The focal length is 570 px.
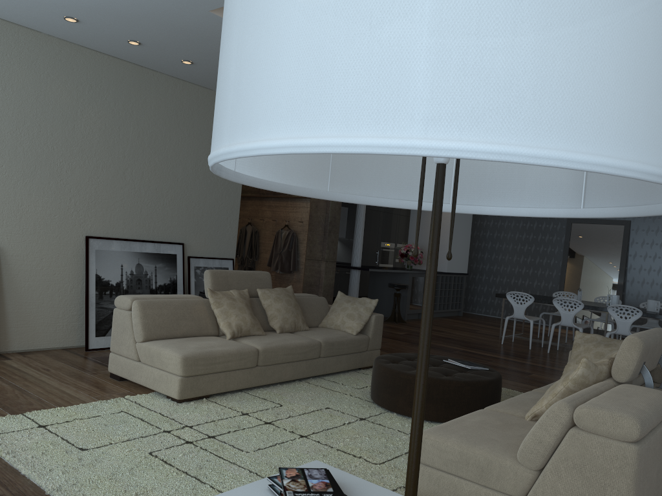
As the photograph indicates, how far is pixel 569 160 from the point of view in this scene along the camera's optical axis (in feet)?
1.77

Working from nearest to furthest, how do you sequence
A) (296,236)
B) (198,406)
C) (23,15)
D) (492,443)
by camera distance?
(492,443), (198,406), (23,15), (296,236)

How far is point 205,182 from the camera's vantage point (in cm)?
689

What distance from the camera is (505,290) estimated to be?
12760 millimetres

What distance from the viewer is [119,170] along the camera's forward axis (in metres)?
6.03

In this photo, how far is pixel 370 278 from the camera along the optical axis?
1124cm

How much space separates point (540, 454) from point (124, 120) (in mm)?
5205

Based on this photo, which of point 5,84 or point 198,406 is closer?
point 198,406

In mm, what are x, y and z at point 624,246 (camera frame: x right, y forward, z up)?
(5734, 11213, 32)

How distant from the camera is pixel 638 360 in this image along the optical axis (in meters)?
2.97

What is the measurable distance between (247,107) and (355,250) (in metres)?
9.42

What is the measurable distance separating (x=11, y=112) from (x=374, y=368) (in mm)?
3959

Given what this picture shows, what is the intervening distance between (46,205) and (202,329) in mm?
2038

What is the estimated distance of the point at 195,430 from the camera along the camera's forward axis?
3.61 m

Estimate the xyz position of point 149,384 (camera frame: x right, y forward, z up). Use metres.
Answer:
(-1.39, 4.38, -1.04)

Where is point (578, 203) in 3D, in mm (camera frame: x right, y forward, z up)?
(461, 1066, 84)

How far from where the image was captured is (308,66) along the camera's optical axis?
0.60 m

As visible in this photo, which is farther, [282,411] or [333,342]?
[333,342]

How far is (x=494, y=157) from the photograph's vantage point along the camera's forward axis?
0.54 meters

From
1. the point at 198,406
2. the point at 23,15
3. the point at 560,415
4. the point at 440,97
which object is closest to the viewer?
the point at 440,97

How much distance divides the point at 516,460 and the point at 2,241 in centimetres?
474

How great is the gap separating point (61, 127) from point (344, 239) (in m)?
8.47

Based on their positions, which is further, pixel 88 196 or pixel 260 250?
pixel 260 250
